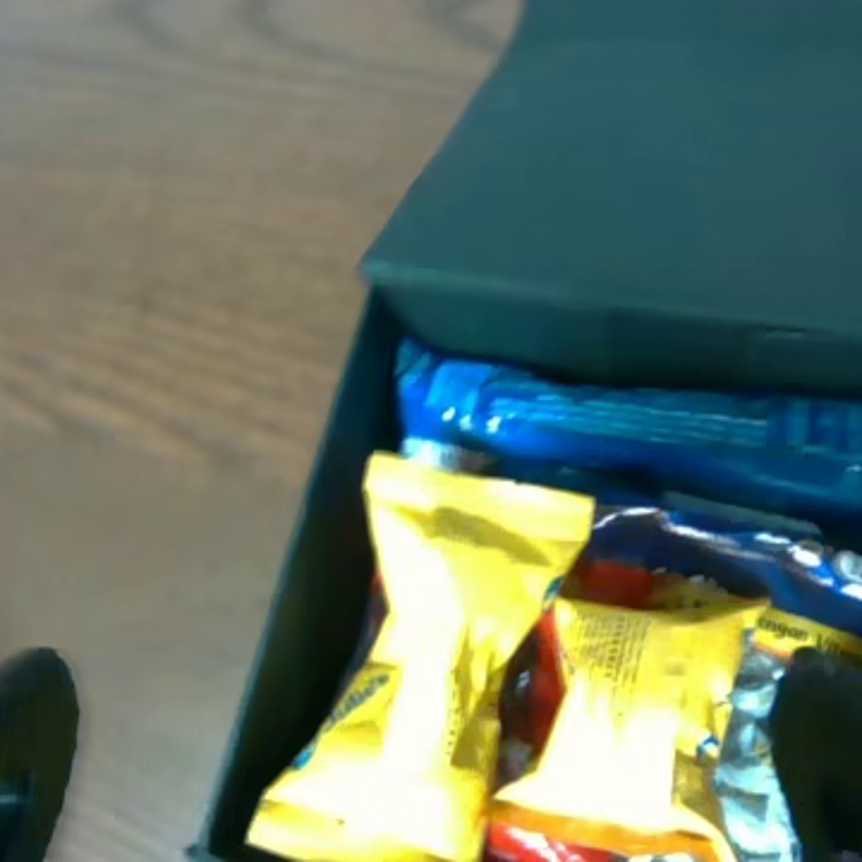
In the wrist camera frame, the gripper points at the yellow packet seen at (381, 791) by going down.
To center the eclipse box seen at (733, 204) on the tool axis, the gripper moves 10.2 cm right and 3.3 cm up.
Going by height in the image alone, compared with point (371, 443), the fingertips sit lower.
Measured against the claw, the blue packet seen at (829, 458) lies right.
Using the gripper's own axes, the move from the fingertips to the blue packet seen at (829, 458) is 11.5 cm right, 2.7 cm down and 12.2 cm forward.
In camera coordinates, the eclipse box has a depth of 25.1 cm.
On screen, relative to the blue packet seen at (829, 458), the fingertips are lower.
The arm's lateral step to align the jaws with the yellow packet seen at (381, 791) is 0.9 cm left.
